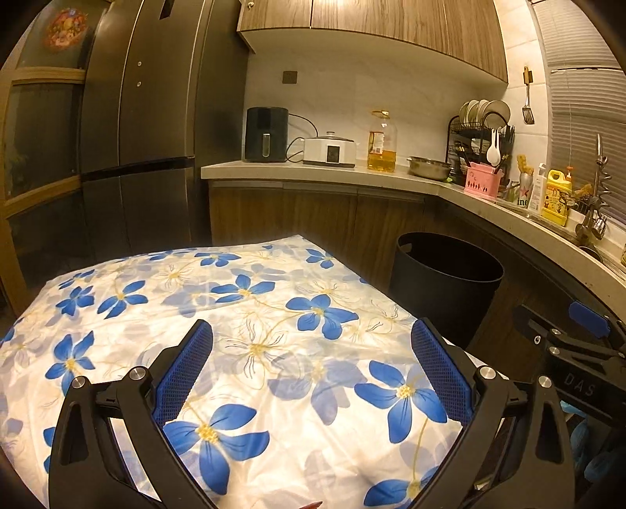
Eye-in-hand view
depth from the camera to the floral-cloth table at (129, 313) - 10.8 in
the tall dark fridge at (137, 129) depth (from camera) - 26.6 in
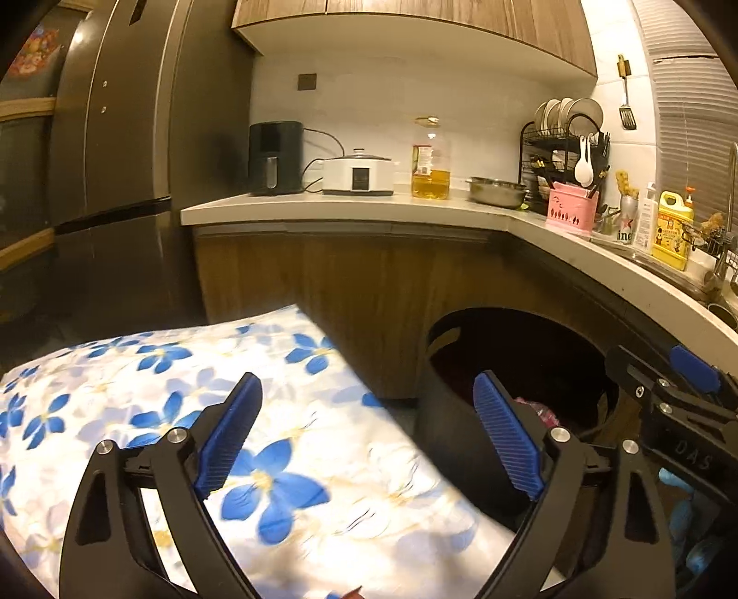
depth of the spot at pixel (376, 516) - 6.9 in
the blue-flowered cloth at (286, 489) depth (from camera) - 7.5 in
